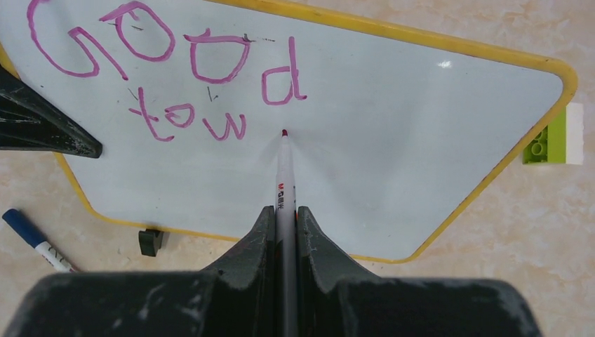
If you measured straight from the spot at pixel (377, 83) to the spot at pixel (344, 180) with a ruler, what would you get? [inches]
~3.1 in
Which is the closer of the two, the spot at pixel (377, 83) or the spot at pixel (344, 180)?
the spot at pixel (377, 83)
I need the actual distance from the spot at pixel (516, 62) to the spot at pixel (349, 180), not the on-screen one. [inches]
~4.5 in
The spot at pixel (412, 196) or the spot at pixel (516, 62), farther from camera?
the spot at pixel (412, 196)
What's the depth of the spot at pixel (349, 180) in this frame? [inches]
~8.5 in
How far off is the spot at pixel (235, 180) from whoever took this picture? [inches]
~8.8 in
